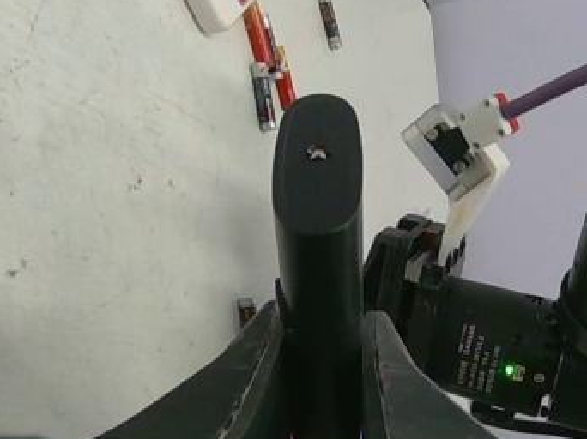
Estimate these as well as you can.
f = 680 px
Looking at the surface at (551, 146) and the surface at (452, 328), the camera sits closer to the surface at (452, 328).
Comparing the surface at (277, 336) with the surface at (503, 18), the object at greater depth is the surface at (503, 18).
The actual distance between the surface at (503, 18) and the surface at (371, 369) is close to ninety-five centimetres.
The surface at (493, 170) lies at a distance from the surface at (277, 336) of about twenty centimetres.
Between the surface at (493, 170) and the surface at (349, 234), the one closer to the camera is the surface at (349, 234).
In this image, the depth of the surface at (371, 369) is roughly ten centimetres.
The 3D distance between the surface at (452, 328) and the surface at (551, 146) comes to sixty-five centimetres.
